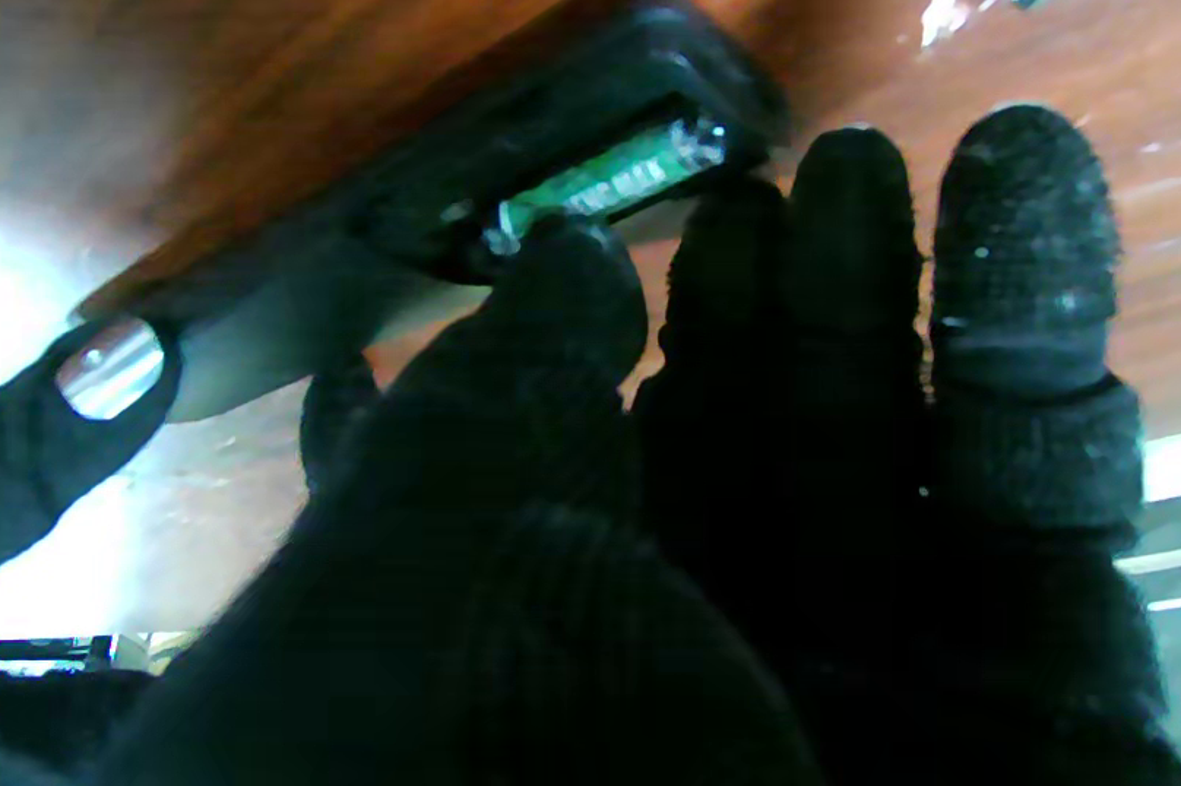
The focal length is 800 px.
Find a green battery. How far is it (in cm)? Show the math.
Position in the image: (651, 162)
Edges: (487, 244), (721, 127)
Size in the image = √((721 - 487)² + (244 - 127)²) = 262 px
True size ≈ 4.0 cm
Distance from the camera = focal length · true size / size in the image = 800 · 4.0 / 262 = 12.2 cm
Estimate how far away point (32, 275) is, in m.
0.138
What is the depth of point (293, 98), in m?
0.107
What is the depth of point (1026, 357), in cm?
9.9
